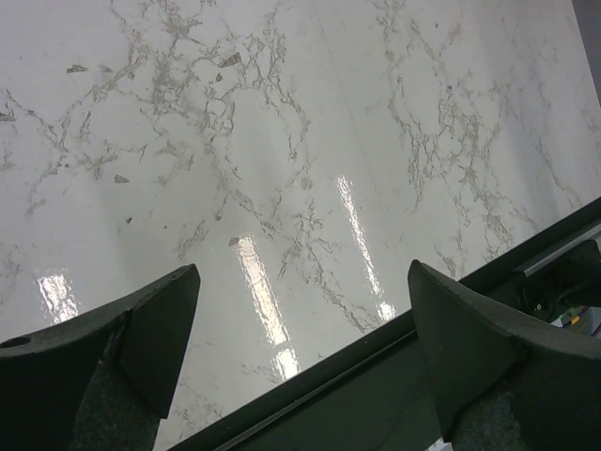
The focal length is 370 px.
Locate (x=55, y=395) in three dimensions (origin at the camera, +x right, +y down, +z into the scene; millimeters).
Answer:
(-44, 30, 65)

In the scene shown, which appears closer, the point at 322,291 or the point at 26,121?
the point at 26,121

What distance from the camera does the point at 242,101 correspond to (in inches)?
13.54

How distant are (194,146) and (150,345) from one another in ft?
0.812

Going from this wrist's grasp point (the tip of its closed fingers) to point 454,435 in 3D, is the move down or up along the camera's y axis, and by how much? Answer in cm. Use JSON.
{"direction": "down", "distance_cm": 4.1}

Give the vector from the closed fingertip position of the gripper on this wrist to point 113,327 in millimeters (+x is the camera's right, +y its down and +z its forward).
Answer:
(-43, 5, -65)

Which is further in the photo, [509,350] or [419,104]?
[419,104]

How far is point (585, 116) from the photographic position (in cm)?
60.6

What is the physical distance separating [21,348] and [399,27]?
482 millimetres

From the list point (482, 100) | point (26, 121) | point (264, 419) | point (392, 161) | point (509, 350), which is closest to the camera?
point (509, 350)

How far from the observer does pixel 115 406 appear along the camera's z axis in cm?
8.4

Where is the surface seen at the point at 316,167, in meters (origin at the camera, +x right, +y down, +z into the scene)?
(0.011, -0.060, 0.373)

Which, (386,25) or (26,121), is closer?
(26,121)

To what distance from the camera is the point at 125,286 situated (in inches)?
11.37

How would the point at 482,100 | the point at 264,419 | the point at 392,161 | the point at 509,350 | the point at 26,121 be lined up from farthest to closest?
1. the point at 482,100
2. the point at 392,161
3. the point at 264,419
4. the point at 26,121
5. the point at 509,350

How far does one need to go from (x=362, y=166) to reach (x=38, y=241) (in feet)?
0.978

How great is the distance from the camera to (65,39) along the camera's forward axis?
0.284m

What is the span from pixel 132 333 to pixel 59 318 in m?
0.226

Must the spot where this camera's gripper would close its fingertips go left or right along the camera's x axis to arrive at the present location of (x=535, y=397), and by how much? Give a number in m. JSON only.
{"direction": "right", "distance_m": 0.044}

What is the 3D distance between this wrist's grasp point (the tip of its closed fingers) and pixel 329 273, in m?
0.223

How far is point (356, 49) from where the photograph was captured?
407mm

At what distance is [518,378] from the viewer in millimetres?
73

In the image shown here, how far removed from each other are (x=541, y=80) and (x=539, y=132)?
85mm

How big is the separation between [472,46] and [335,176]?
29.6cm

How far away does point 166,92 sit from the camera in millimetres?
314

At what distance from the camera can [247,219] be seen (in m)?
0.337

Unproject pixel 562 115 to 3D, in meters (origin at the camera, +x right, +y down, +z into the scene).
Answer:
(0.404, -0.176, 0.575)
